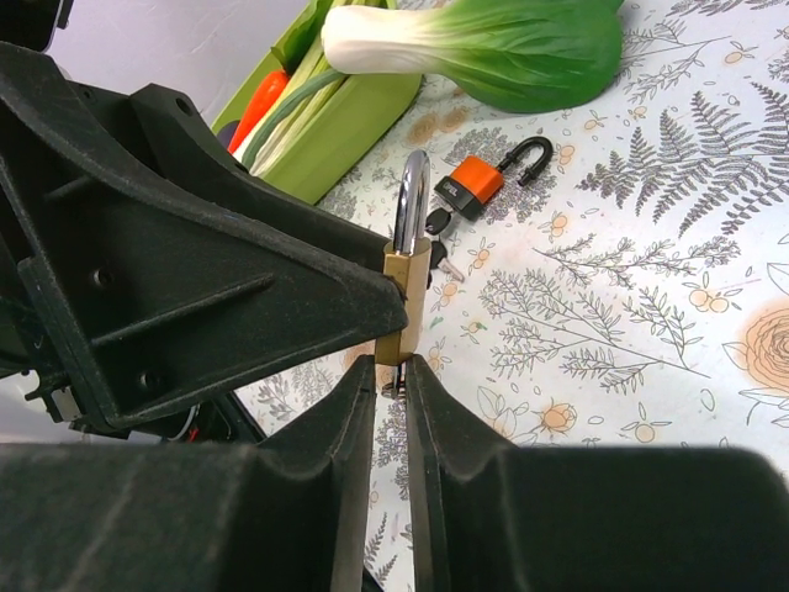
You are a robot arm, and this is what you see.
[request] With x right, y down, z forward as the camera axes, give the position of the brass padlock relative to the gripper's fingertips in cm.
[reply] (0.5, -3.1, -2.4)
[request] How is the thin key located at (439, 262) positioned relative to the gripper's fingertips? Answer with x, y, z in cm, where the camera axes are x right, y down, z forward.
[reply] (3.7, -5.1, 24.1)
